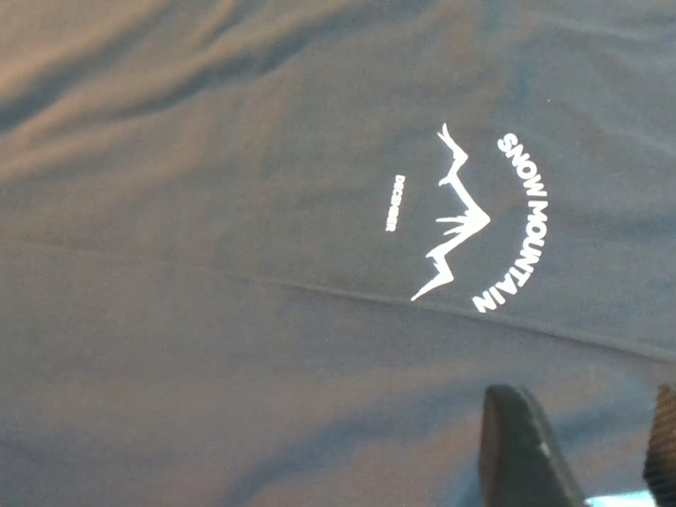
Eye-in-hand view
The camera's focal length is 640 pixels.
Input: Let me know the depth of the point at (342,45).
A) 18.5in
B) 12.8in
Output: B
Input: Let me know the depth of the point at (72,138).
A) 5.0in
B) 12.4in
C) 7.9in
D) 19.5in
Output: B
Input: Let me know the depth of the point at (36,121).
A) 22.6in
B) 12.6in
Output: B
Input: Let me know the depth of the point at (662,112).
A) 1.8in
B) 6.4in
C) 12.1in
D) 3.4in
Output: C
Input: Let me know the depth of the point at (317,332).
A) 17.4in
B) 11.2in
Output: B
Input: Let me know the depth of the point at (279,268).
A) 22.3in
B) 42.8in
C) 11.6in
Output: C
